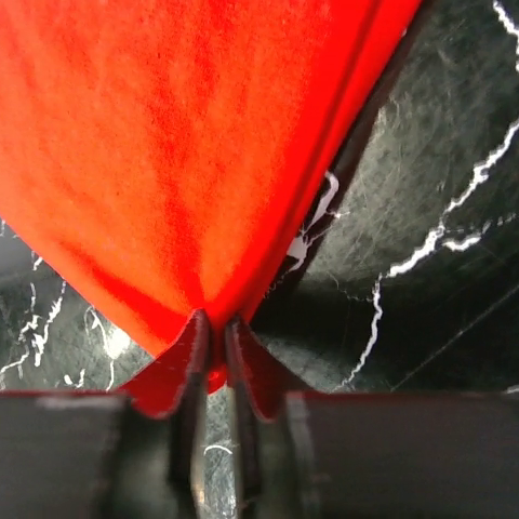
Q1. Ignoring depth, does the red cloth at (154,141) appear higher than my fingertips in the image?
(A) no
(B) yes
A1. (B)

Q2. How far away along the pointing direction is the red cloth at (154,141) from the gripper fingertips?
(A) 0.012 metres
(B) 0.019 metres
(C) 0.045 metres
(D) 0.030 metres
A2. (C)

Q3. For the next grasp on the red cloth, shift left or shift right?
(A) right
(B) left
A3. (B)

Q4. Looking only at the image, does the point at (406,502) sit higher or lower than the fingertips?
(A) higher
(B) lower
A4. (B)

